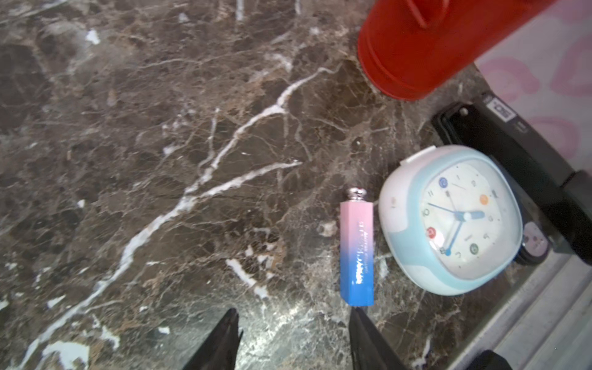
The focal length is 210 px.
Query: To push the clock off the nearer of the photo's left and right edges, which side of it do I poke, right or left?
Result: left
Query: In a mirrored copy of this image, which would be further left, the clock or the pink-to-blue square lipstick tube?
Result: the clock
